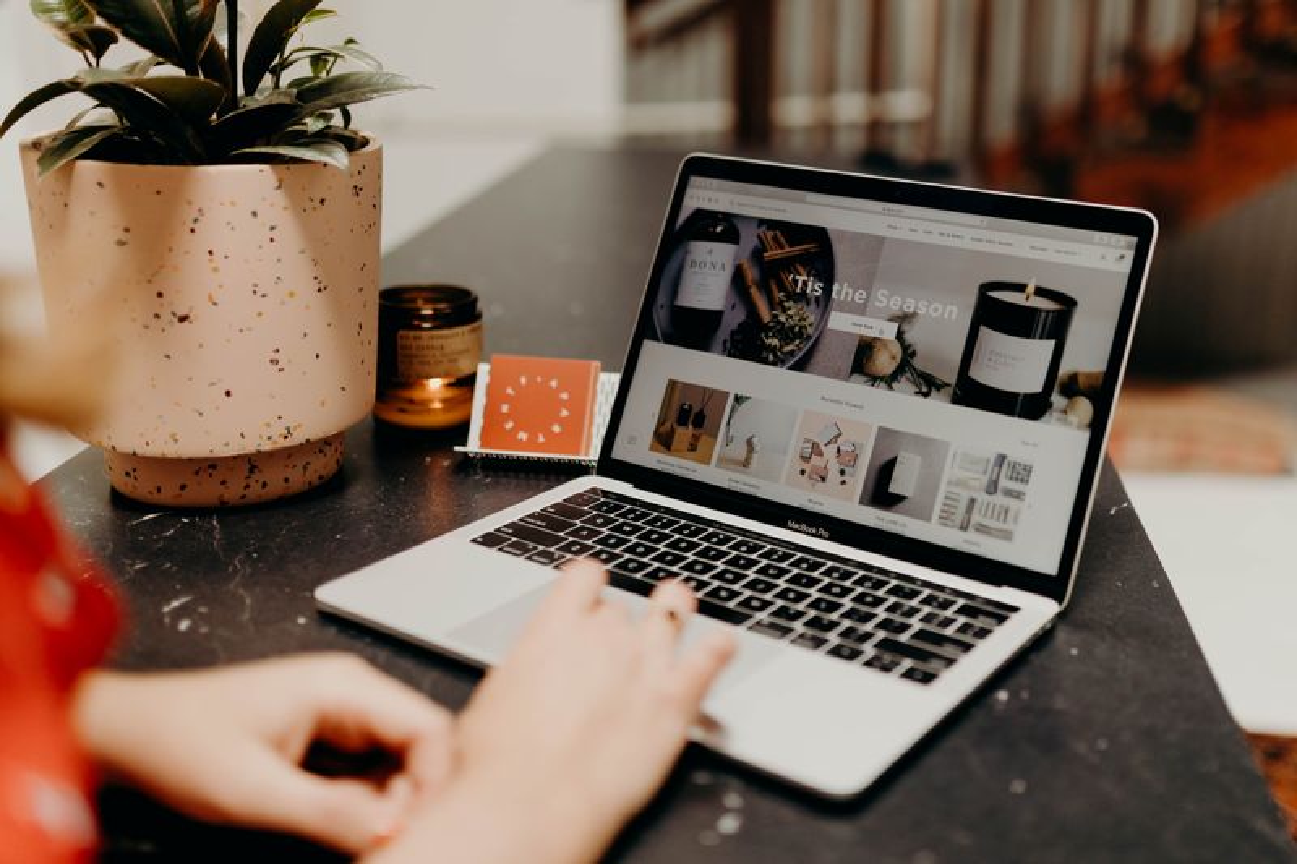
- The amber glass candle jar further away than the speckled ceramic pot near (218, 315)? Return a boolean.
- true
- What's the distance to the laptop near (827, 453) from the camera position?
- around 95.5 cm
- Tell me if the surface at (796, 459) is beyond 70 cm from the camera. Return a boolean.
- true
- If I'm looking through this camera, how far away is the orange notebook?
- around 107.5 cm
- What is the distance between the speckled ceramic pot near (218, 315) and the surface at (169, 652), measured point to point?
- around 17.7 cm
- The laptop keyboard near (764, 581) to the laptop near (827, 453), how far?
- around 9.4 cm
- For this image, determine the depth of the laptop keyboard.
- around 89.4 cm
- Say how far the surface at (196, 482) is from the amber glass candle jar near (427, 355).
- around 17.1 cm
